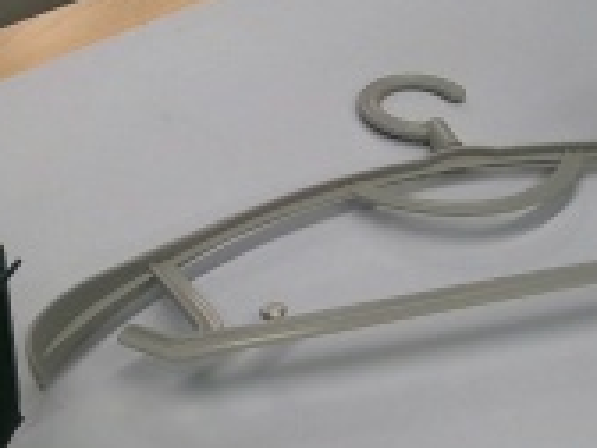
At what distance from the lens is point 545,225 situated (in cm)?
36.7

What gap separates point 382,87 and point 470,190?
0.315 feet

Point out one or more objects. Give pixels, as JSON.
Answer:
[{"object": "hanger", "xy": [424, 300]}]

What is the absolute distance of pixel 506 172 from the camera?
0.40 metres

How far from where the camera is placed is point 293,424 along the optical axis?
0.28 m

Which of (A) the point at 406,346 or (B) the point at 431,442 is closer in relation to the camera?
(B) the point at 431,442

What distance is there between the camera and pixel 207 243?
1.139 feet

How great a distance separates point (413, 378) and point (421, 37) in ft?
0.87

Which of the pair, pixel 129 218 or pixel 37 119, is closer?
pixel 129 218

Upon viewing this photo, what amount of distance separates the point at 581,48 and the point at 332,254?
24.4 cm

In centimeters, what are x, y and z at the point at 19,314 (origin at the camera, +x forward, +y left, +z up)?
(31.8, 11.8, -3.8)

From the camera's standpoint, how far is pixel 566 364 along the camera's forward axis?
1.009 feet

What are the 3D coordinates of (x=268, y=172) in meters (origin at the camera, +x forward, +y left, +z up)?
(0.392, 0.016, 0.026)

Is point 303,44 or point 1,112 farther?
point 303,44

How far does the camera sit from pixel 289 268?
0.34m

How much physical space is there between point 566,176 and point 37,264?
25.6cm

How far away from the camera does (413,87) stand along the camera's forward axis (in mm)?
452

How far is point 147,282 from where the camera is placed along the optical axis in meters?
0.33
